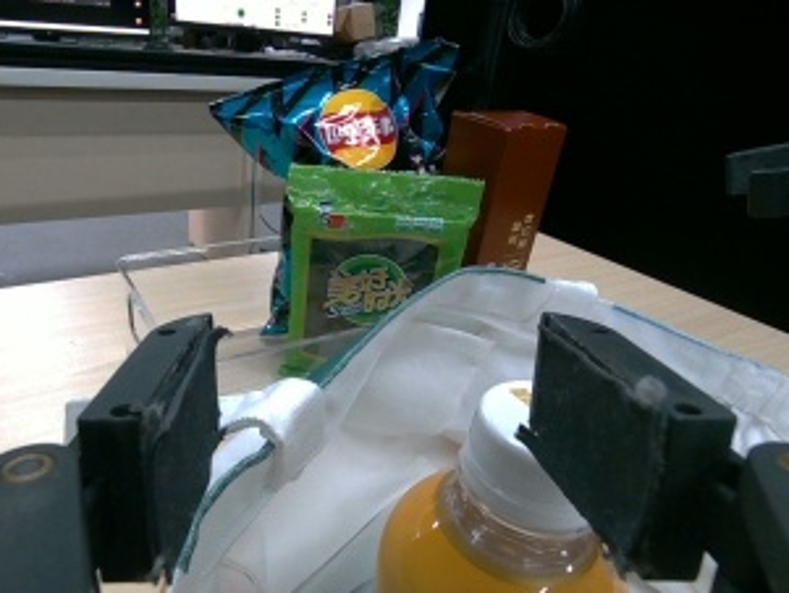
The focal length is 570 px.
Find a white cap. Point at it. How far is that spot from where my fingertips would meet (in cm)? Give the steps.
Where the fingertips would meet: at (378, 351), depth ≈ 11.4 cm
White cap: at (504, 476), depth ≈ 11.6 cm
Forward = object depth − fingertip depth = 11.6 − 11.4 = 0.2 cm
Right of the fingertips ≈ 2.6 cm
Down from the fingertips ≈ 2.6 cm
Distance = √(forward² + right² + down²) = √(0.2² + 2.6² + 2.6²) = 3.7 cm
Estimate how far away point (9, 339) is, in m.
0.435
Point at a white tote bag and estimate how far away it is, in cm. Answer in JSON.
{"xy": [313, 536], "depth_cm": 28.4}
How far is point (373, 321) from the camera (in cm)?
38.2
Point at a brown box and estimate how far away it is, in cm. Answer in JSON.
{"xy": [504, 143], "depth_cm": 33.0}
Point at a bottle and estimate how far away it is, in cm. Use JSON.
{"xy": [491, 560], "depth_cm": 12.2}
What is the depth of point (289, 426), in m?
0.158
